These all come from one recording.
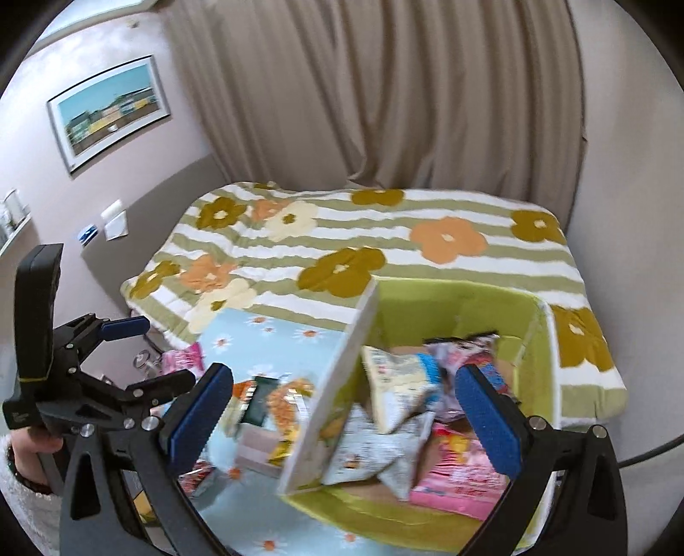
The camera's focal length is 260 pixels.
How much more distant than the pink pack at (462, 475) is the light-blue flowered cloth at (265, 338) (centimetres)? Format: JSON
{"result_cm": 30.1}
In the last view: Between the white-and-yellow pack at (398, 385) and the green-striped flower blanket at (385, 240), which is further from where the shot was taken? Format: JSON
{"result": "green-striped flower blanket"}
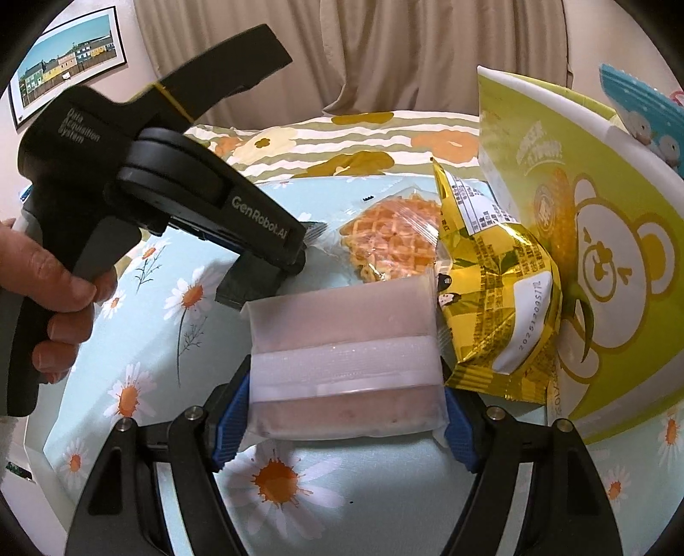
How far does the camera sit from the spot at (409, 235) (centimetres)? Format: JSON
{"result_cm": 15.6}
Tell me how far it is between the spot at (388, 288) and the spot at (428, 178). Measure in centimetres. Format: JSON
{"result_cm": 20.1}
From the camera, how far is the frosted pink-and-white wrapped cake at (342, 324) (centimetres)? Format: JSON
{"result_cm": 10.6}
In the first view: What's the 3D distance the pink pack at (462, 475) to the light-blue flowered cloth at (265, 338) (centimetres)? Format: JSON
{"result_cm": 42.4}
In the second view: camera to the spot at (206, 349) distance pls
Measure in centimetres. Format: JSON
{"result_cm": 15.7}
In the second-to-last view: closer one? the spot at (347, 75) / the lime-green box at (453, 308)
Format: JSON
{"result": "lime-green box at (453, 308)"}
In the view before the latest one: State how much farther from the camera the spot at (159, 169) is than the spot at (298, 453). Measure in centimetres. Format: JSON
{"result_cm": 94.4}
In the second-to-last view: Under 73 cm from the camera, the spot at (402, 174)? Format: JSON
{"result": false}
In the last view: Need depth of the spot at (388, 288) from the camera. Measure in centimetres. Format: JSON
{"result_cm": 11.2}
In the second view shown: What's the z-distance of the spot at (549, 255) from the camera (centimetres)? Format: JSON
{"result_cm": 8.6}
